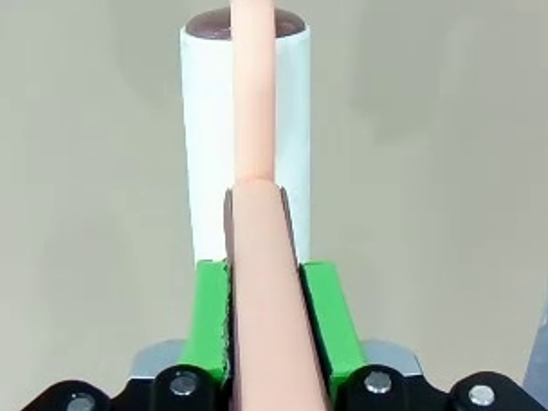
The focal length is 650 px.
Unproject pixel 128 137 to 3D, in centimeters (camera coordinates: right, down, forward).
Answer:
(-9.5, -4.3, 41.8)

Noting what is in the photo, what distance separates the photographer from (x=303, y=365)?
119 millimetres

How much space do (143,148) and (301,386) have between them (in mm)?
325

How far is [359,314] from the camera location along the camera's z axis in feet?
1.384

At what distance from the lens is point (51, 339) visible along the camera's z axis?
0.447m

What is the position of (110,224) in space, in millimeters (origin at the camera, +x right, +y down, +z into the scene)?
(-109, 14, 429)

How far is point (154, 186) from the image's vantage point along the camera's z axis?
16.58 inches

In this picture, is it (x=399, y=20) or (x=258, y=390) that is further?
(x=399, y=20)

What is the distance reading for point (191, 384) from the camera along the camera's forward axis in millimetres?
106

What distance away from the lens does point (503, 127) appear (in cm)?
39.4

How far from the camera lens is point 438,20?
38.7 cm

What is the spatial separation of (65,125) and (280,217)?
11.63 inches

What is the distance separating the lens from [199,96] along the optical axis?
0.655ft

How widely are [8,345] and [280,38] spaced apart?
36.2 cm

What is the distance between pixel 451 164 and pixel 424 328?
10.9 centimetres

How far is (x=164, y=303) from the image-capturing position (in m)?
0.433

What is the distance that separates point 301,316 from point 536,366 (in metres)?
1.347

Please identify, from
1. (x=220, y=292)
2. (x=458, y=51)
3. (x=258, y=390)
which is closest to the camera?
(x=258, y=390)

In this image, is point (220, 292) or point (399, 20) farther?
point (399, 20)

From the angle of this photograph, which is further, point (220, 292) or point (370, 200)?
point (370, 200)

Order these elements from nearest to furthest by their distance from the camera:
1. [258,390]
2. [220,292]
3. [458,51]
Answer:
[258,390] < [220,292] < [458,51]

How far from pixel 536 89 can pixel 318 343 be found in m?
0.321

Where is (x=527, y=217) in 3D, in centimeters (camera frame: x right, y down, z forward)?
(16.2, 1.0, 40.1)
